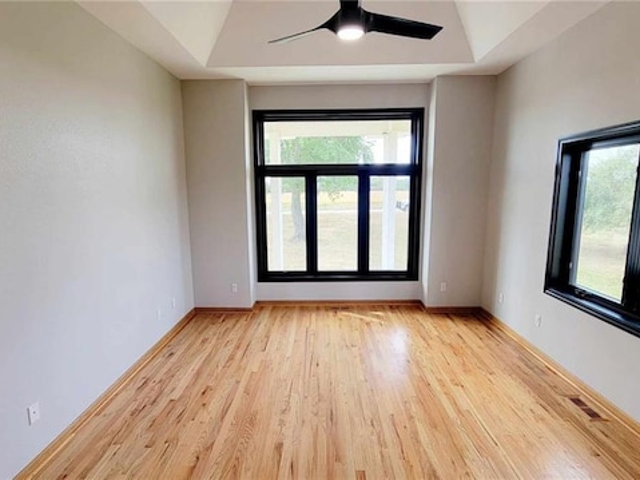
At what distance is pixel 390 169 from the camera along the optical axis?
13.9 feet

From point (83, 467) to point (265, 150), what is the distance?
344 centimetres

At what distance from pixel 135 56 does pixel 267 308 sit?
9.72 feet

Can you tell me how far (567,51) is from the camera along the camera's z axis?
2.67m

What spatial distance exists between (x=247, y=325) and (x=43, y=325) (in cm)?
212

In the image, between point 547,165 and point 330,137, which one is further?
point 330,137

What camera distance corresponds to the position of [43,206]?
1894 millimetres

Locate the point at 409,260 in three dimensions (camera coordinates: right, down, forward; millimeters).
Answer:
(1151, 259, 4443)

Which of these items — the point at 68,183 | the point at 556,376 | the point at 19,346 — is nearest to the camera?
the point at 19,346

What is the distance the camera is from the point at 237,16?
3119 millimetres

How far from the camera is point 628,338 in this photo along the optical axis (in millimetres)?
2174

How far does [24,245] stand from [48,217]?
221 mm

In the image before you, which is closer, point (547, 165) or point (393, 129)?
point (547, 165)

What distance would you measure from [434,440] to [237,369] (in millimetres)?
1617

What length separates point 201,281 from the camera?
4.18 m

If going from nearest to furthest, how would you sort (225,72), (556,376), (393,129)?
(556,376)
(225,72)
(393,129)

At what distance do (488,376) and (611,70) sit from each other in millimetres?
2333

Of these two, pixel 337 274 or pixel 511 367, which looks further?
pixel 337 274

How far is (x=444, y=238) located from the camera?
406cm

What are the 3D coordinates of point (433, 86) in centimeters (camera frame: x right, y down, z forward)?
(128, -173, 389)

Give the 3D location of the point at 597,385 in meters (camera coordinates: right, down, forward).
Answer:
(1.93, 1.01, 2.41)

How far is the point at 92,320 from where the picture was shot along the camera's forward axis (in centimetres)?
234

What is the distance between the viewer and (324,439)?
2.05 metres
